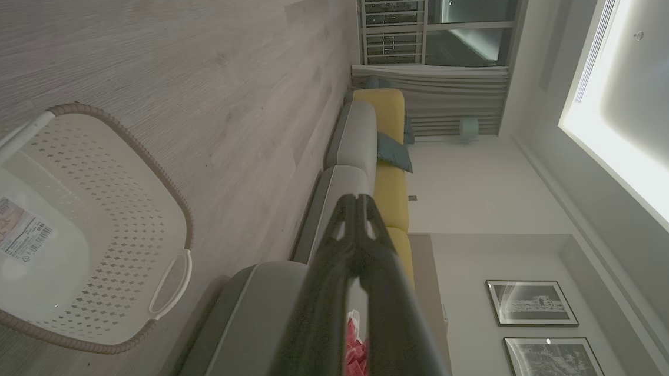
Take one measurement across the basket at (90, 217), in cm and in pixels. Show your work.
Actual size ≈ 28.8 cm
Endpoints: (90, 106), (90, 351)
Size in the image = 351 − 106 = 245 px
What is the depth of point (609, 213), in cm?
289.5
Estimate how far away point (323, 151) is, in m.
2.265
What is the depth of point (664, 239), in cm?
233.0
